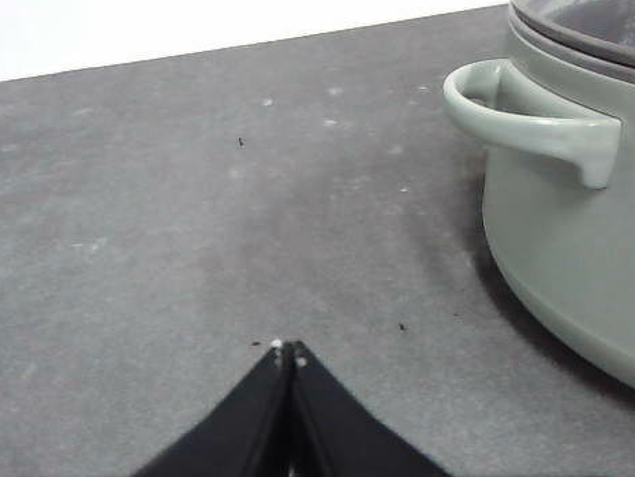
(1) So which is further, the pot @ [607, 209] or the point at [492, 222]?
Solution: The point at [492, 222]
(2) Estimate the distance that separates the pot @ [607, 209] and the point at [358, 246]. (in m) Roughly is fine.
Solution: Approximately 0.17 m
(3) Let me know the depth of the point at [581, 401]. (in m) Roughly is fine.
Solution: Approximately 0.27 m
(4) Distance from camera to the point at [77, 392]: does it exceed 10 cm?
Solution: Yes
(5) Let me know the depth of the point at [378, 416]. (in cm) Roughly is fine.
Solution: Approximately 27 cm
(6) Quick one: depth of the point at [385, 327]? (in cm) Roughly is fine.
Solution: Approximately 31 cm
